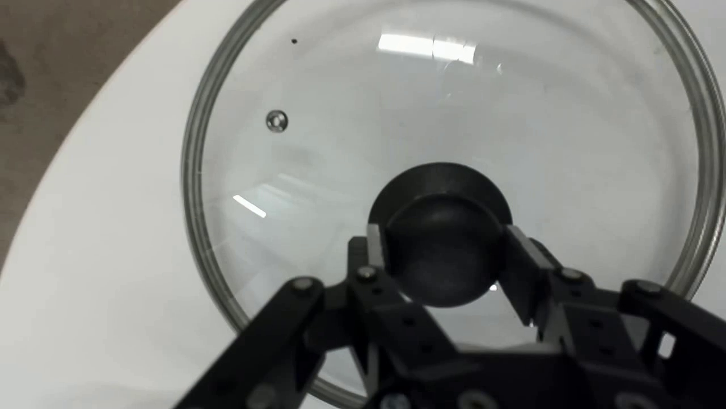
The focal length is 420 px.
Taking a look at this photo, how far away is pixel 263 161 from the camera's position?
23.5 centimetres

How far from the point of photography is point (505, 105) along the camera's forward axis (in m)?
0.213

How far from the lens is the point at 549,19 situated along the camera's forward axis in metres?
0.203

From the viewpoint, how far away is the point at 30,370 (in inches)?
11.12

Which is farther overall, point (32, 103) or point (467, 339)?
point (32, 103)

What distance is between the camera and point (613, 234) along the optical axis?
21.9cm

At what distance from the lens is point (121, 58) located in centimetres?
101.2

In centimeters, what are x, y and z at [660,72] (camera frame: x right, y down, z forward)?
(14.3, -6.4, 20.0)

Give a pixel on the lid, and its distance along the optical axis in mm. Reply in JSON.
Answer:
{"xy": [340, 154], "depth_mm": 229}

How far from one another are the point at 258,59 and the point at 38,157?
1164mm

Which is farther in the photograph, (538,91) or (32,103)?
(32,103)

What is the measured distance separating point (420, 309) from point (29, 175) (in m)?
1.332

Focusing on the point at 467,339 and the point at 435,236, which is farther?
the point at 467,339

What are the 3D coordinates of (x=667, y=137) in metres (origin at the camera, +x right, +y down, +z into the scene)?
(0.151, -0.034, 0.206)

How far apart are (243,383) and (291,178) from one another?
16.0cm

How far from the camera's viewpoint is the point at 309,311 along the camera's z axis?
10.6cm

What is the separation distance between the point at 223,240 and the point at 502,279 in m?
0.162

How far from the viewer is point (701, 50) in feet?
0.589
